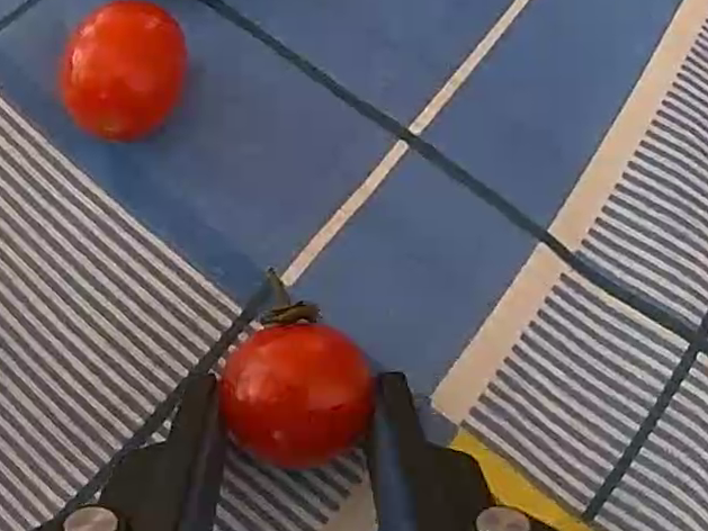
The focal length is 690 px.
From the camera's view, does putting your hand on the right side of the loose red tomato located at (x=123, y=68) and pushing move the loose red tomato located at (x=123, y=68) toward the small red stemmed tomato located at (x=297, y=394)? no
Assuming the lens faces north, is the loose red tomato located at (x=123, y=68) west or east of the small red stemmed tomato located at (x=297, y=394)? west
